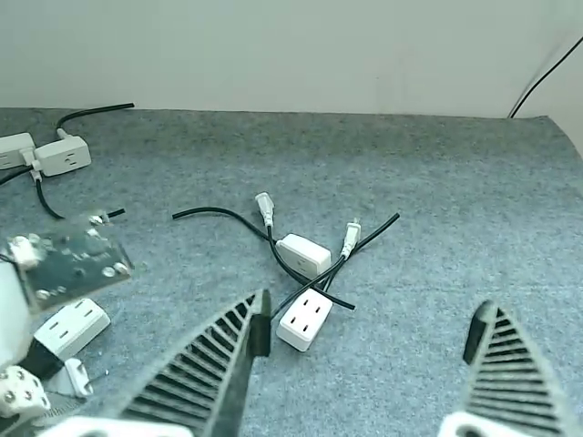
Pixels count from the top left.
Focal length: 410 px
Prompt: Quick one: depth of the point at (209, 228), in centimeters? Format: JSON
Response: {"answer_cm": 40.0}

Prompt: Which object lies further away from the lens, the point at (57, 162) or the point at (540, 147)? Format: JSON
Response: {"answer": "point at (540, 147)"}

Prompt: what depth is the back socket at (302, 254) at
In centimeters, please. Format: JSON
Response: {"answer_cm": 36.8}

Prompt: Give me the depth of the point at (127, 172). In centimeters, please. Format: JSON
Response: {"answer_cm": 44.4}

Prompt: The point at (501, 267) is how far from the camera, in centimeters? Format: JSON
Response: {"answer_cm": 39.8}

